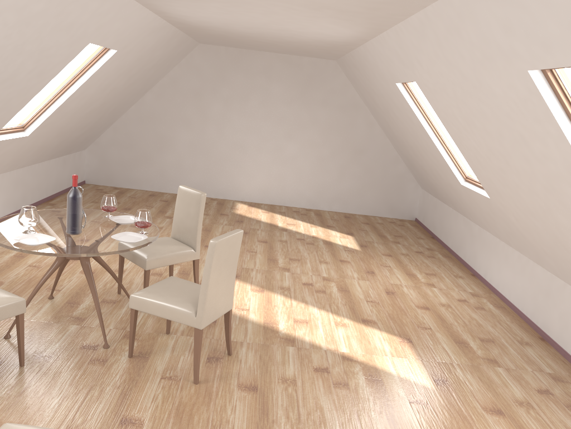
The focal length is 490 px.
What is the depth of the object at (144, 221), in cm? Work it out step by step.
Endpoints: (143, 208), (143, 234)
True size ≈ 19.7 cm
Apparent size = 234 - 208 = 26 px
Depth = focal length * true size / apparent size = 490 * 19.7 / 26 = 371.3 cm
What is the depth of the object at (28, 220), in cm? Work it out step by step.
Endpoints: (28, 205), (28, 233)
True size ≈ 20.2 cm
Apparent size = 233 - 205 = 28 px
Depth = focal length * true size / apparent size = 490 * 20.2 / 28 = 353.5 cm
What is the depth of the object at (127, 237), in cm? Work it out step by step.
Endpoints: (111, 236), (147, 238)
True size ≈ 26.3 cm
Apparent size = sqrt((147 - 111)^2 + (238 - 236)^2) = 36 px
Depth = focal length * true size / apparent size = 490 * 26.3 / 36 = 358.0 cm
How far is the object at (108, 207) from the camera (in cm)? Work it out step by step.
Endpoints: (108, 194), (108, 218)
True size ≈ 19.8 cm
Apparent size = 218 - 194 = 24 px
Depth = focal length * true size / apparent size = 490 * 19.8 / 24 = 404.2 cm
